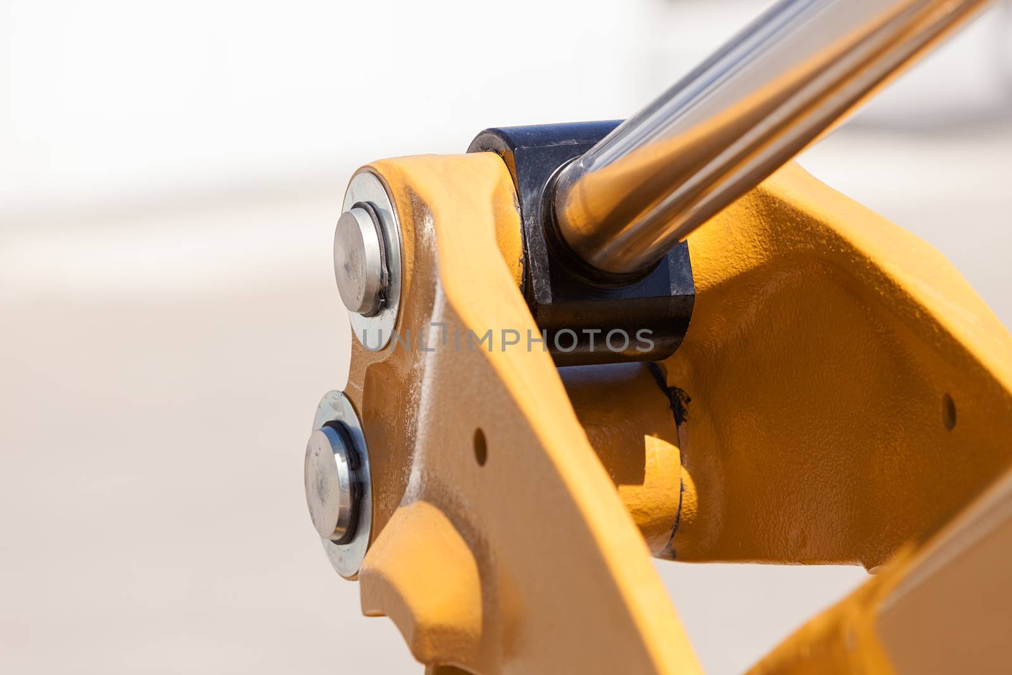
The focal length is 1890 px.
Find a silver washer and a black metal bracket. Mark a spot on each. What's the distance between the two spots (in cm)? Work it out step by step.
Silver washer: at (364, 479), depth ≈ 81.1 cm
Black metal bracket: at (563, 283), depth ≈ 78.4 cm
Difference in the image plane ≈ 11.9 cm
Depth difference = 81.1 - 78.4 = 2.7 cm
Straight-line distance = √(difference in the image plane² + depth difference²) = √(11.9² + 2.7²) = 12.2 cm
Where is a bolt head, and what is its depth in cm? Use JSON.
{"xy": [330, 484], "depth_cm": 81.9}
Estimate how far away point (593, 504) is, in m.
0.63
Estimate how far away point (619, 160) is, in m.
0.73
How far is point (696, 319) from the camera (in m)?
0.82
